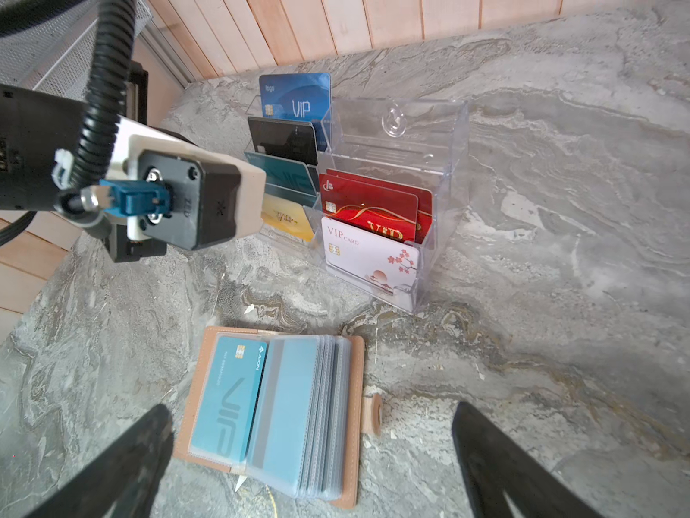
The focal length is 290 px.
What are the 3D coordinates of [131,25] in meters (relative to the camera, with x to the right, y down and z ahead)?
(-0.063, -0.065, 0.078)

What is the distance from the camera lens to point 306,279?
28.4 cm

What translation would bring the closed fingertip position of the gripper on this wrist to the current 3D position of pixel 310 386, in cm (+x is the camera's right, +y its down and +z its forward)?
(-1.4, 3.7, 11.4)

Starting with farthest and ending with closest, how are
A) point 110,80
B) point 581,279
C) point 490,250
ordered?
point 490,250 → point 581,279 → point 110,80

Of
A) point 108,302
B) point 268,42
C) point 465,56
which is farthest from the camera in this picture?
point 268,42

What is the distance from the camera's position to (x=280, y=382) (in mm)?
223

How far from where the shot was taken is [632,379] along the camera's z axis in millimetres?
182

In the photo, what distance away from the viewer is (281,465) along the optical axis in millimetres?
194

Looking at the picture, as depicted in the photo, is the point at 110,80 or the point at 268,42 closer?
the point at 110,80

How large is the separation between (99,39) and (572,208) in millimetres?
283

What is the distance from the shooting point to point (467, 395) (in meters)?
0.202

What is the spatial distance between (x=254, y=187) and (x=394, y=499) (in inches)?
7.72

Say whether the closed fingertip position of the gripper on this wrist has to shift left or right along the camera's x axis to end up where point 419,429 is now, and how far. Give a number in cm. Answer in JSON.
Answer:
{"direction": "right", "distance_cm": 6.1}

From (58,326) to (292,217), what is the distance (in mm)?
439

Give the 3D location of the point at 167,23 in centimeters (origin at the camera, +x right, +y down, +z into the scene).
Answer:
(-36.8, -45.8, 55.3)

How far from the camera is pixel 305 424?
0.198 meters

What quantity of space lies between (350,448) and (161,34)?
80.2cm

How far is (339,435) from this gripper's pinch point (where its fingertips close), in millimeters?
121

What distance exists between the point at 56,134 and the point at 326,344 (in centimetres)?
19.6

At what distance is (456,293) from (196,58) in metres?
0.718

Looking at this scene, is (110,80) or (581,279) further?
(581,279)

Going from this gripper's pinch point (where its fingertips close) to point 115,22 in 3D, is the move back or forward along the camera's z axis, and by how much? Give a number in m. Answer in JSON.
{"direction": "back", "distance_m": 0.020}

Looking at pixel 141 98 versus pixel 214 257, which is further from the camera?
pixel 214 257

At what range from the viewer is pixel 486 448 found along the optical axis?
8.7cm

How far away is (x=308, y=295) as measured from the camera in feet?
0.904

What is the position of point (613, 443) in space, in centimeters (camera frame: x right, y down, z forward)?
(14.0, 9.1, 17.4)

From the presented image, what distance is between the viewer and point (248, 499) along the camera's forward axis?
0.216 meters
